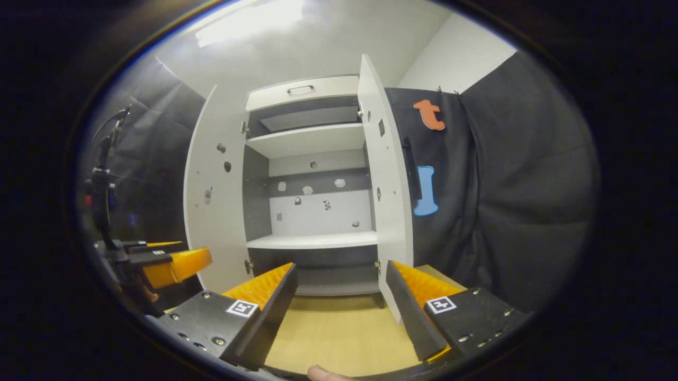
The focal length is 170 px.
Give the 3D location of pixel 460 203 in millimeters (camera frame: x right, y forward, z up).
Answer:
(714, 828, -63)

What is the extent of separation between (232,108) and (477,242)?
1.505 metres

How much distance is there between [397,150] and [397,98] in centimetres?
94.0

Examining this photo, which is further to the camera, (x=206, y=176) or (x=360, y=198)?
(x=360, y=198)

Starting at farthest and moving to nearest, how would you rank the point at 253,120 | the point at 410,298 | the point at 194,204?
the point at 253,120, the point at 194,204, the point at 410,298

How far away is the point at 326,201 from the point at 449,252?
0.842 m

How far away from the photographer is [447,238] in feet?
2.771

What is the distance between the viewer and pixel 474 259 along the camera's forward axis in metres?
0.770

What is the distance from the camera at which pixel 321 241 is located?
1.920 feet

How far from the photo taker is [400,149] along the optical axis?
28.1 centimetres

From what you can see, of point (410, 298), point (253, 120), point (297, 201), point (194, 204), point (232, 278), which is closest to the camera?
point (410, 298)

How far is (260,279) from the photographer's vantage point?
0.346 ft

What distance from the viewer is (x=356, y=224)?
0.779 meters

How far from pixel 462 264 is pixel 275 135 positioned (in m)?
1.348

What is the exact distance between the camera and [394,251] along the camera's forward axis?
320mm

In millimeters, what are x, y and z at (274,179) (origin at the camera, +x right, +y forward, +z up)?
(-332, 811, 90)

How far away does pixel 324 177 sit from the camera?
2.649ft

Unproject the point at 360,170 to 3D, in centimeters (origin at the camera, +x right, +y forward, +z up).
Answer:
(10.0, 80.2, 13.4)

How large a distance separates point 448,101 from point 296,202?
1264 mm

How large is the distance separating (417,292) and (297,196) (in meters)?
0.762

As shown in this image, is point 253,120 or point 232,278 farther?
point 253,120

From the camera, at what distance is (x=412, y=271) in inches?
4.68

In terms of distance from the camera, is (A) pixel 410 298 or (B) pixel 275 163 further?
(B) pixel 275 163
